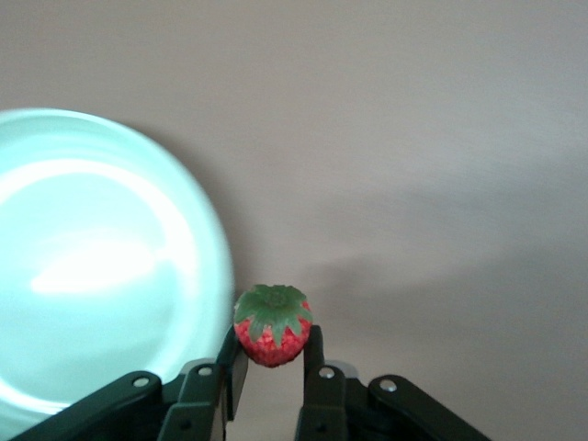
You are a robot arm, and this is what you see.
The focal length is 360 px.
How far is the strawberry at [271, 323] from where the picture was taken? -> 0.136 m
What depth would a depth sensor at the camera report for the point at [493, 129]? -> 0.223 m
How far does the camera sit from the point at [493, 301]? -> 0.219 m
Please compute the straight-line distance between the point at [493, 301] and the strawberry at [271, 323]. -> 0.156 m
